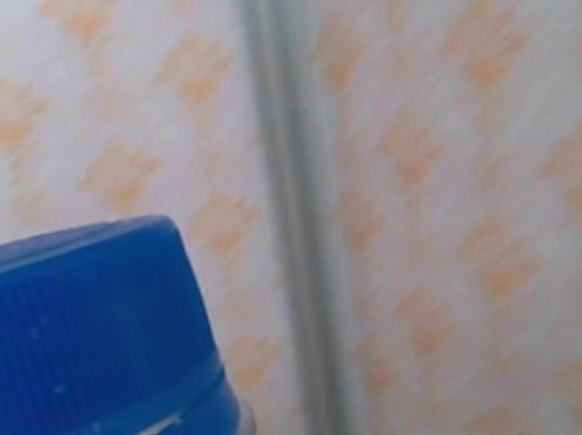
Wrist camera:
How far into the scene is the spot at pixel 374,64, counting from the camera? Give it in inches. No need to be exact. 20 inches
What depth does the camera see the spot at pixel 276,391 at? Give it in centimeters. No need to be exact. 65 centimeters
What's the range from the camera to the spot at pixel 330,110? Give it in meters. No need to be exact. 0.57 meters
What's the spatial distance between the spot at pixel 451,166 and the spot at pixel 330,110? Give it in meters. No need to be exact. 0.13 meters
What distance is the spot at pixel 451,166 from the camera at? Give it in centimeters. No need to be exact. 47 centimeters
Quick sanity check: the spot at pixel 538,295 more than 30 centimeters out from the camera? yes
